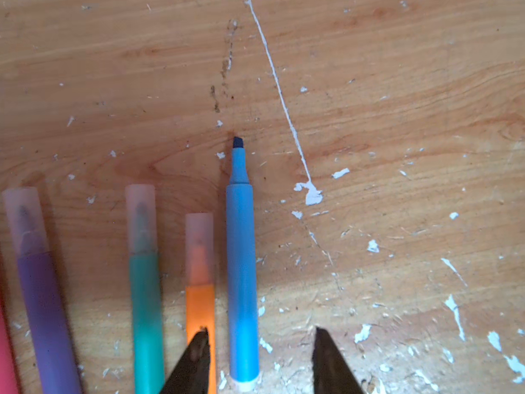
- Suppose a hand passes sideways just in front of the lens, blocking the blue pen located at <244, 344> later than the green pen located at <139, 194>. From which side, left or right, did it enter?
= left
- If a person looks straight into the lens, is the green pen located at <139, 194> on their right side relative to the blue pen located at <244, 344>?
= yes
